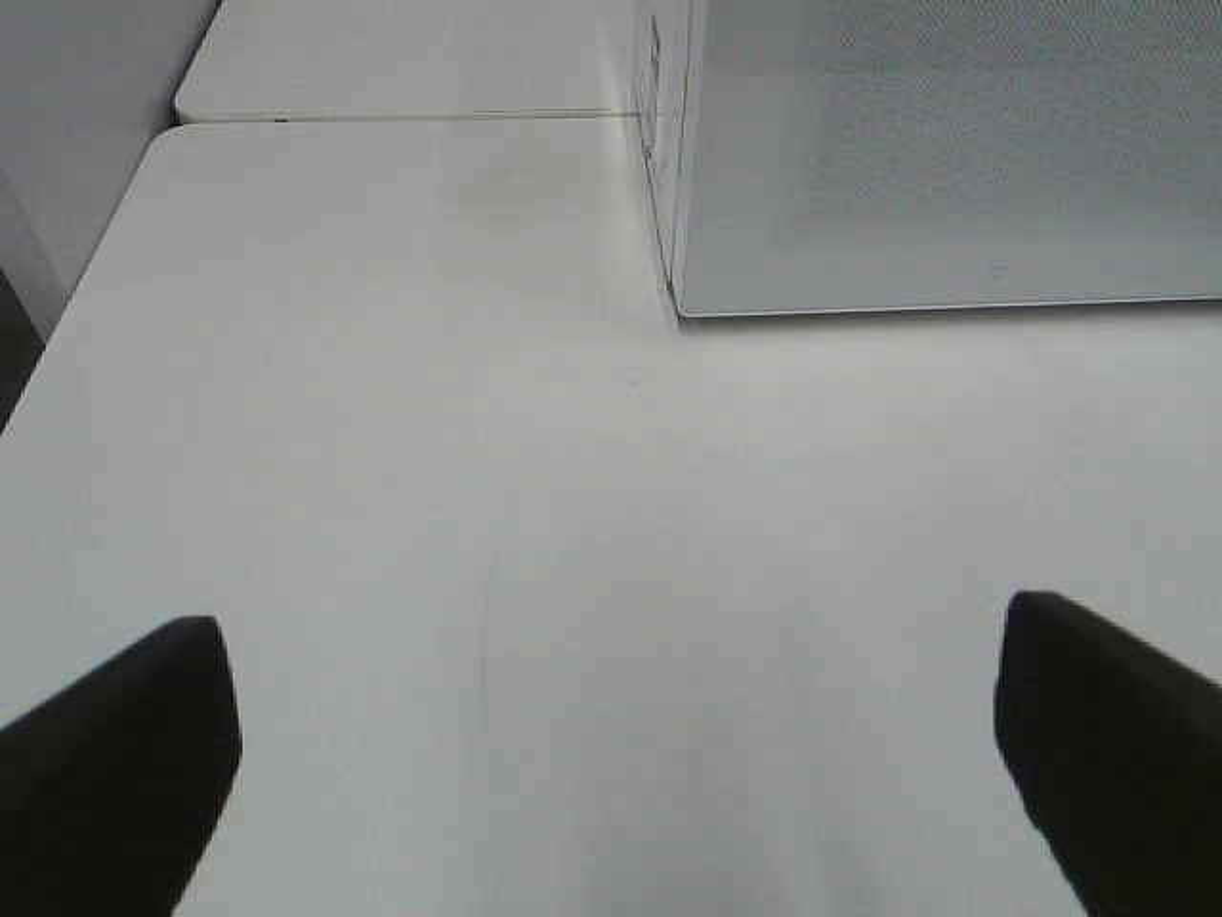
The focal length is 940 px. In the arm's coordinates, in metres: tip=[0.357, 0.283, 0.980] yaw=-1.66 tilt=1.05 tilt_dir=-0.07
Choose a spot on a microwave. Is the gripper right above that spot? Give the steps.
Microwave: pixel (854, 153)
Going straight down, the gripper lands: below the image
Offset right in the image ≈ 0.122 m
Offset up in the image ≈ 0.345 m
Image right, in the arm's axes = (cos(yaw), sin(yaw)) = (cos(-1.66), sin(-1.66)) = (-0.089, -0.996)
Image up, in the arm's axes = (-sin(yaw), cos(yaw)) = (0.996, -0.089)
Move = offset right · image right + offset up · image up = 0.122 · (-0.089, -0.996) + 0.345 · (0.996, -0.089) = (0.333, -0.152) m
Target = tip + move = (0.357, 0.283) + (0.333, -0.152) = (0.690, 0.131) m
Distance to move = √(0.333² + (-0.152)²) = 0.366 m
Lined up (within 0.02 m)? 0.366 ≥ 0.02, so no
